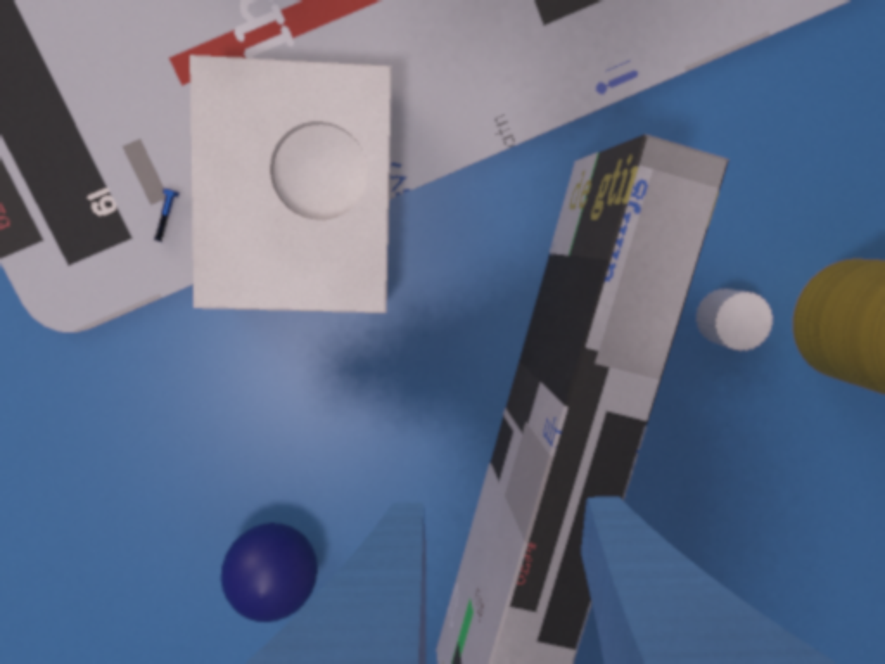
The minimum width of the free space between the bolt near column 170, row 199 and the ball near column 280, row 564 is 10 cm.
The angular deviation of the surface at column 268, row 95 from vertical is 90 deg.
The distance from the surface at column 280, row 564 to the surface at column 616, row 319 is 13 cm.
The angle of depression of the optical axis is 81 deg.
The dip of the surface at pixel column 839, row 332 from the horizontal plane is 90 deg.
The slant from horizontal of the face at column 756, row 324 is 0 deg.
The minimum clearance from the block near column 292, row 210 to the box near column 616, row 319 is 5 cm.
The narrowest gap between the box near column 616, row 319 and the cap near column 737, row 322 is 3 cm.
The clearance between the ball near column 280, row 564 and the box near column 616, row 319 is 5 cm.
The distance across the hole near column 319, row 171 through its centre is 3 cm.
